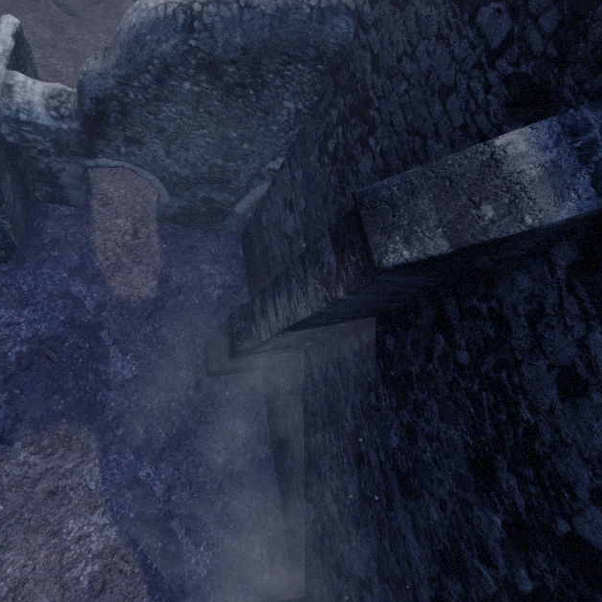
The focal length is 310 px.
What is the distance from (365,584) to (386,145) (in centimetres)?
517

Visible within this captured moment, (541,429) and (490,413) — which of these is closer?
(541,429)

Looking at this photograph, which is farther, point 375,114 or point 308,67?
point 308,67

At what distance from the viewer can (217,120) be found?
15.1 feet

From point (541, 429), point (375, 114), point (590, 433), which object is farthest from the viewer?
point (375, 114)

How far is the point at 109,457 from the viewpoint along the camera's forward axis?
15.6 feet

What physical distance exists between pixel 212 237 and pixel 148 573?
606cm

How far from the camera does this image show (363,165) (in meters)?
3.69

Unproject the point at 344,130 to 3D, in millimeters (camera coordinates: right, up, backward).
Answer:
(567, 2233, -3996)

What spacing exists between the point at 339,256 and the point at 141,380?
4.54 meters

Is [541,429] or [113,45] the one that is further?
[113,45]

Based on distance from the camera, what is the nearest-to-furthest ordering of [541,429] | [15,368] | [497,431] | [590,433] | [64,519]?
[590,433] → [541,429] → [497,431] → [64,519] → [15,368]

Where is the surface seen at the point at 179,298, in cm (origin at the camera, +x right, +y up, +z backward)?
(-247, 5, -617)

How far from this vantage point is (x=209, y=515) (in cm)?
510

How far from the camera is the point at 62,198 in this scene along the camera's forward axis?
5.59 m

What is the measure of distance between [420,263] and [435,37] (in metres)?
2.40

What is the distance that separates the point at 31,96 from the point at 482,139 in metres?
5.73

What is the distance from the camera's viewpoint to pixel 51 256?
211 inches

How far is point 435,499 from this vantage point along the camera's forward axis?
289 cm

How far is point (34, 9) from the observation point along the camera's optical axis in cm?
701

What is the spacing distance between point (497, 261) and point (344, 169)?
240 centimetres

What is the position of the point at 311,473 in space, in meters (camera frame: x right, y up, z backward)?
(0.17, -2.67, -4.74)

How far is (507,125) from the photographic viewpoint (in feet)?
7.64
